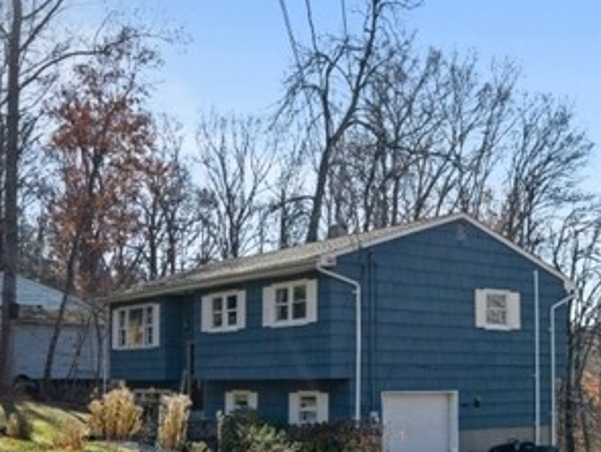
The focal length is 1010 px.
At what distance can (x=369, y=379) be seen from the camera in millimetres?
21834

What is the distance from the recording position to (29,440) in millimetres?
16324

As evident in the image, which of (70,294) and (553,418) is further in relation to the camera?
(70,294)

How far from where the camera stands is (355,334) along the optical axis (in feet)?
71.2

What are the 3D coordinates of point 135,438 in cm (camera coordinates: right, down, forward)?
(-358, 464, 2246)

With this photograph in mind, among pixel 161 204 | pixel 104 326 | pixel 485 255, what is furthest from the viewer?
pixel 161 204

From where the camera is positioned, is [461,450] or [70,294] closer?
[461,450]

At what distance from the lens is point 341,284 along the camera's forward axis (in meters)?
21.8

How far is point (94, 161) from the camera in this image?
3888cm

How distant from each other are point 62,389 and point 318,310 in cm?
1618

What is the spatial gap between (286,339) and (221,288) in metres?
3.37

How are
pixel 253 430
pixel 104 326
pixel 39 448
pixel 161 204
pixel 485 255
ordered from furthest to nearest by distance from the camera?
pixel 161 204, pixel 104 326, pixel 485 255, pixel 253 430, pixel 39 448

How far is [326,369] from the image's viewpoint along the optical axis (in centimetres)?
2173

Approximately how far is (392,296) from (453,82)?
2130 cm

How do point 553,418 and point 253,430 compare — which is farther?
point 553,418

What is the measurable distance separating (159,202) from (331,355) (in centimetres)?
2556

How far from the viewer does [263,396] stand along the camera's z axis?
24.7m

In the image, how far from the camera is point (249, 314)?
2470cm

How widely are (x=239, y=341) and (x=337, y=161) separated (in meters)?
14.7

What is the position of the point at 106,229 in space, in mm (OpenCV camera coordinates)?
(-7387, 117, 39580)

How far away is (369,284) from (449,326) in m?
2.63

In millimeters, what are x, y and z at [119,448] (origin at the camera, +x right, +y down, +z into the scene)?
(-3245, 4017, 18561)

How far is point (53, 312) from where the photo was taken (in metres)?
38.3
